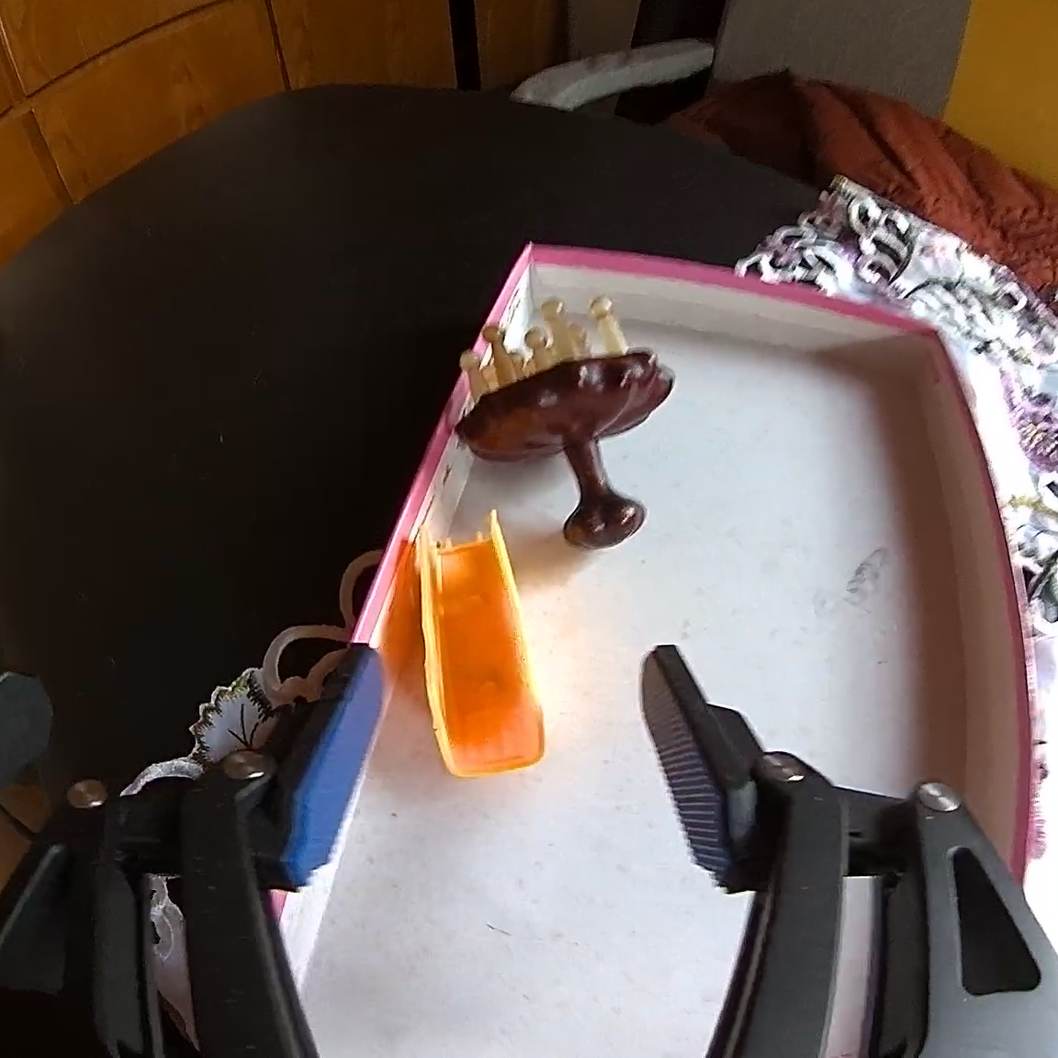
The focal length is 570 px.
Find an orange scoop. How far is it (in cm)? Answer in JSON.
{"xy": [480, 695], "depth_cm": 13.2}
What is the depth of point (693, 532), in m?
0.17
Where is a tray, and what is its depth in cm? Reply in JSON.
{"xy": [823, 558], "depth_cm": 16.4}
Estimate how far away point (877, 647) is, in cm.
14.6
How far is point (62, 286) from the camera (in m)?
0.33
